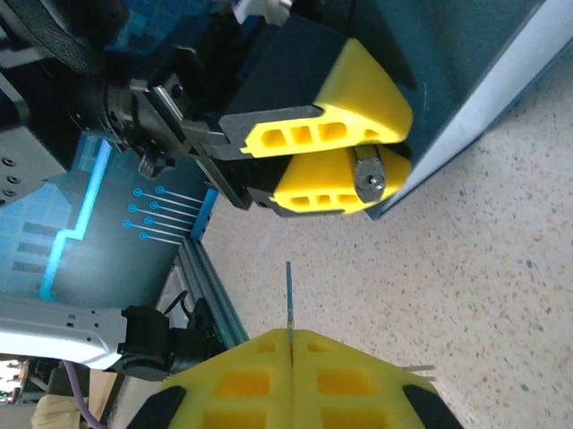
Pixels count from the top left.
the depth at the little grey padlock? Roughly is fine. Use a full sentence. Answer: Measured from the camera, the little grey padlock is 14 cm away.
